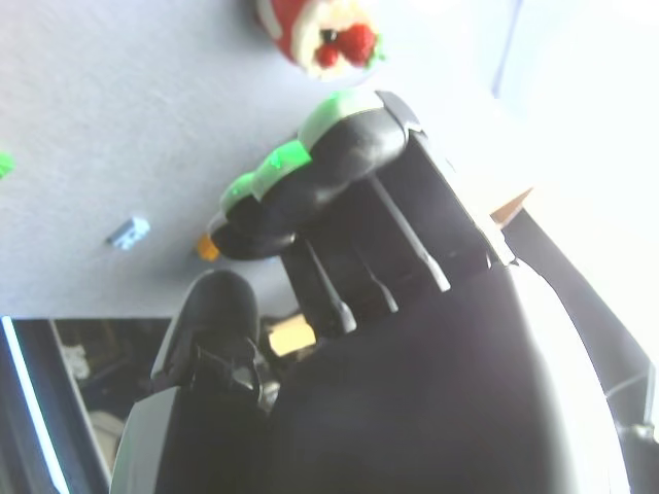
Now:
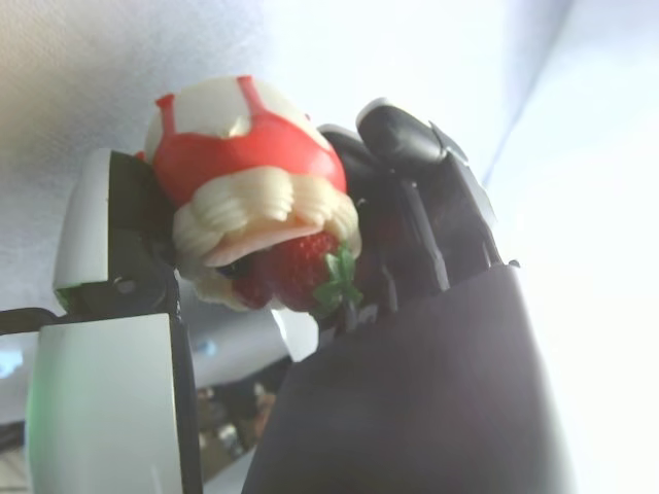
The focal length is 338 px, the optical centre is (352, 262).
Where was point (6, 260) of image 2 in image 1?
[160, 110]
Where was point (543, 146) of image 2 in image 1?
[541, 26]
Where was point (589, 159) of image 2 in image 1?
[579, 26]
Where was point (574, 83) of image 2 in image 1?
out of view
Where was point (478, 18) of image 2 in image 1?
out of view
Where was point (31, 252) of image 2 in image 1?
[176, 104]
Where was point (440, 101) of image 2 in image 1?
out of view
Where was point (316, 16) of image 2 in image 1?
out of view
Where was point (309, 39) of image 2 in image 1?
out of view
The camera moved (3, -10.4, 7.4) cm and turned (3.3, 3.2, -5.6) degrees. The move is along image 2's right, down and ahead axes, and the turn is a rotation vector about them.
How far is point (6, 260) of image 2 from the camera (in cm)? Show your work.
In image 1: (160, 110)
Lens distortion: too large to triangulate
Depth ≈ 15.8 cm
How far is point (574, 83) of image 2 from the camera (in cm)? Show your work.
In image 1: out of view, so can't triangulate
Depth ≈ 24.1 cm
